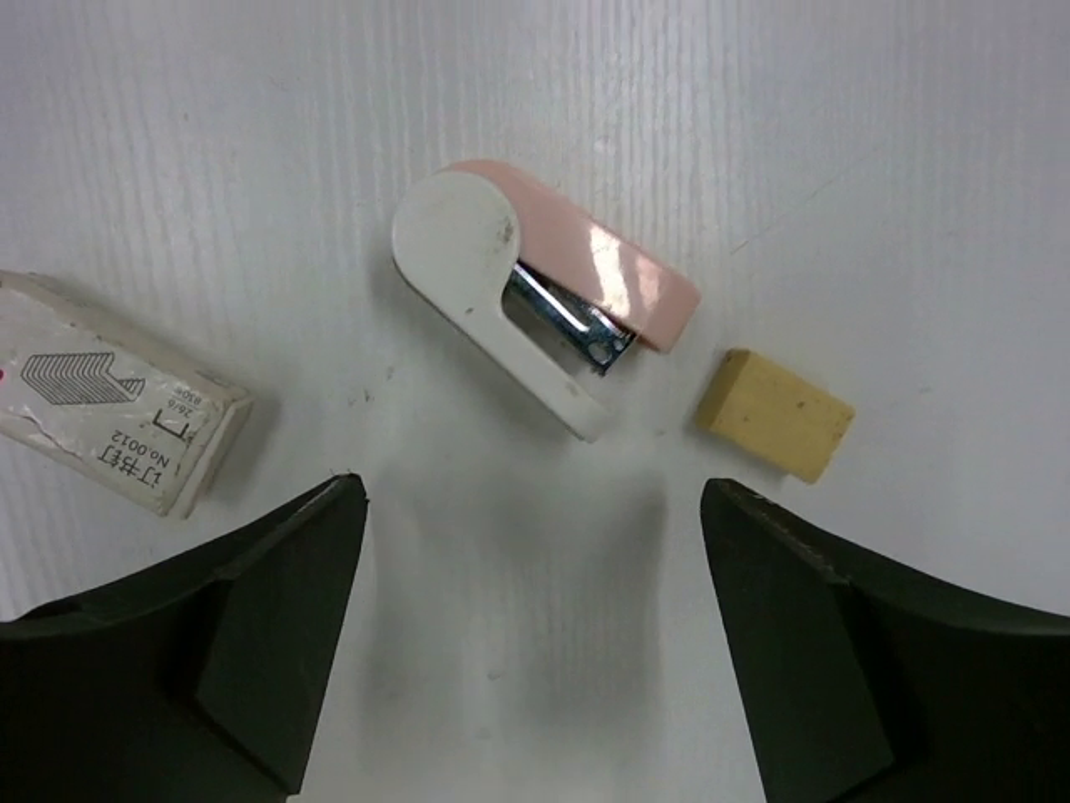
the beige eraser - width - 2.1 cm.
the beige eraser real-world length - 3.4 cm.
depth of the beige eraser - 15.7 cm.
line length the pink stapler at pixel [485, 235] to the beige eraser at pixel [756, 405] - 7.6 cm.
